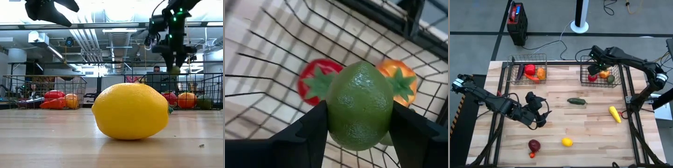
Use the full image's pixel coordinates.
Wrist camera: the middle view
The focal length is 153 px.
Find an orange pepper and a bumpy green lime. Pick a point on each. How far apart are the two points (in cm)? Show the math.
Orange pepper: pixel (399, 80), depth ≈ 20.3 cm
Bumpy green lime: pixel (360, 104), depth ≈ 8.9 cm
Difference across the image ≈ 6.5 cm
Depth difference = 20.3 - 8.9 = 11.4 cm
Straight-line distance = √(difference across the image² + depth difference²) = √(6.5² + 11.4²) = 13.1 cm
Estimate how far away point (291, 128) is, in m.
0.066
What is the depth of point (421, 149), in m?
0.064
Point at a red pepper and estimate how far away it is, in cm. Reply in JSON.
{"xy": [314, 83], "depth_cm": 18.9}
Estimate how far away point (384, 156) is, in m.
0.278
